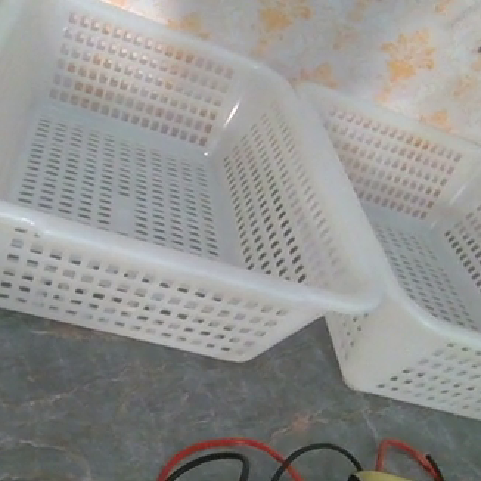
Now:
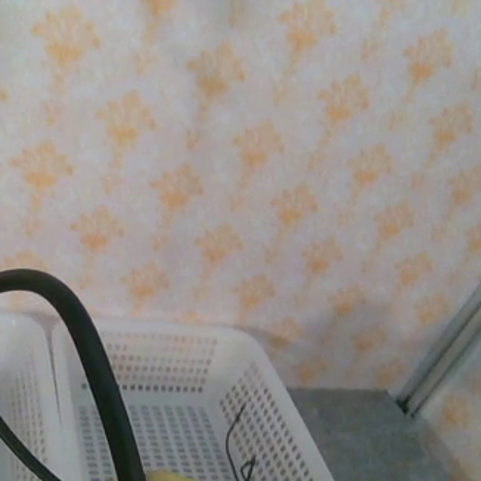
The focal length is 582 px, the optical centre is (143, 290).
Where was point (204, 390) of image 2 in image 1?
[428, 216]
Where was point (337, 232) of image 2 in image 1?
out of view
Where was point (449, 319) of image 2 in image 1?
out of view
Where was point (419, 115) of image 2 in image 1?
out of view
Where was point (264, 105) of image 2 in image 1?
out of view
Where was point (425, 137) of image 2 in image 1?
out of view
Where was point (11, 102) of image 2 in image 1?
out of view
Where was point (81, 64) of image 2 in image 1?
out of view
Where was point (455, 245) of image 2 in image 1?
out of view
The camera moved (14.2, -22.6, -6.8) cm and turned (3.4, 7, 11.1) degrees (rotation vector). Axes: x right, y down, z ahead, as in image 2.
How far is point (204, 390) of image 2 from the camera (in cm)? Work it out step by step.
Match in image 1: (428, 216)
Lens distortion: small
With the camera's turn undone = (428, 216) rotated by (-3.4, -7, -11.1) degrees = (328, 210)
Shift in y = 210 − 390 = -180 px
Pixels from centre = 210 − 290 = -80 px
Depth = (focal length × move down − pixels from centre × move ahead) / shift = (582 × (-22.6) − (-80) × (-6.8)) / (-180) = (-13153.2 − 544) / (-180) = -13697.2 / (-180) = 76.1 cm
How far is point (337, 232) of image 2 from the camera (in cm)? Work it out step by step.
Match in image 1: out of view, so can't triangulate
Estimated depth ≈ 69.4 cm
